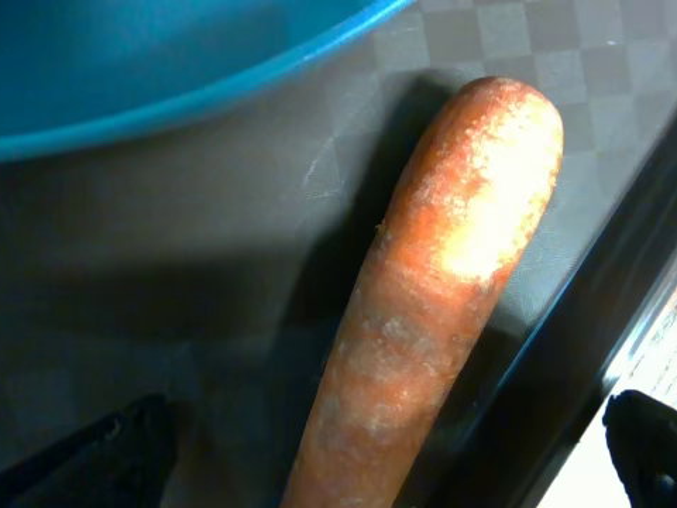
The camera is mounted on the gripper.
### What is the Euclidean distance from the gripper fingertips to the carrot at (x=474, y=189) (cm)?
Around 5.0 cm to the carrot at (x=474, y=189).

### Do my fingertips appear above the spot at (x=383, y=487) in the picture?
Yes.

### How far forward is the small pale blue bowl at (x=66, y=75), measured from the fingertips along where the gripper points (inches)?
That'd be 1.0 in.

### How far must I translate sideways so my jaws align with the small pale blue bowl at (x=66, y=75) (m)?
Roughly 0.063 m left.

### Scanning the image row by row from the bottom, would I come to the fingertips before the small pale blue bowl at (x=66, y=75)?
Yes.

